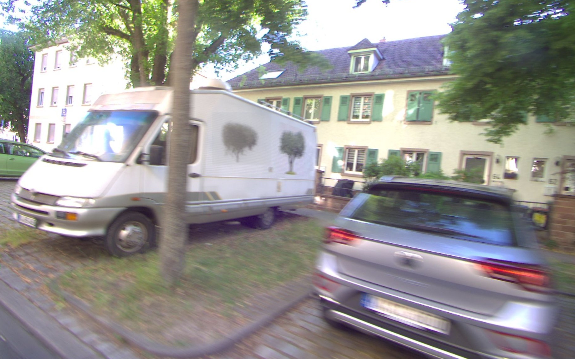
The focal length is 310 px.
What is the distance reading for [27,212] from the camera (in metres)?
4.13

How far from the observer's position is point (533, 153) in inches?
489

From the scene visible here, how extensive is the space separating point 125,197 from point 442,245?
12.9 ft

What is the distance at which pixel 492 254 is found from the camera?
1.95 metres

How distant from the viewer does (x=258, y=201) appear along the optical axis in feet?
22.5

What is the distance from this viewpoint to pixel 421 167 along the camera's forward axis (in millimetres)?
12131

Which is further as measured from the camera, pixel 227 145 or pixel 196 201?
pixel 227 145

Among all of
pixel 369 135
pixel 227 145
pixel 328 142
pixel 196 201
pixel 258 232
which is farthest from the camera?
pixel 328 142

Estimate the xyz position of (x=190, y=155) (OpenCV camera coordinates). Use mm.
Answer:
(-1040, -249, 3316)

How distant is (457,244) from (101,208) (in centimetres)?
407

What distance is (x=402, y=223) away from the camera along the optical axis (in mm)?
2386

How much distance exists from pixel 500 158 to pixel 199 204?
13.0m

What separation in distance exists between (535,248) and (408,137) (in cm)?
1381

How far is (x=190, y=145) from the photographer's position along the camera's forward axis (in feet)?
10.7

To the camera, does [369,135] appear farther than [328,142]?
No

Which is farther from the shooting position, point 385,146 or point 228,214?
point 385,146

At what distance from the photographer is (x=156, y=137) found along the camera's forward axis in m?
4.57

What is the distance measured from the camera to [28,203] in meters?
4.21

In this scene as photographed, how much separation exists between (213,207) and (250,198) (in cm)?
119

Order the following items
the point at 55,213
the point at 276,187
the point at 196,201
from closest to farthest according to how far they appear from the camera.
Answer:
1. the point at 55,213
2. the point at 196,201
3. the point at 276,187

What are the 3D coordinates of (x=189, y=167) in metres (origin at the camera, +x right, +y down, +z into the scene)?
(-1.05, -0.12, 3.29)

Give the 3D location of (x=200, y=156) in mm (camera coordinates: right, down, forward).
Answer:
(-1494, -381, 5296)

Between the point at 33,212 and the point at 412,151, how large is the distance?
14.4m
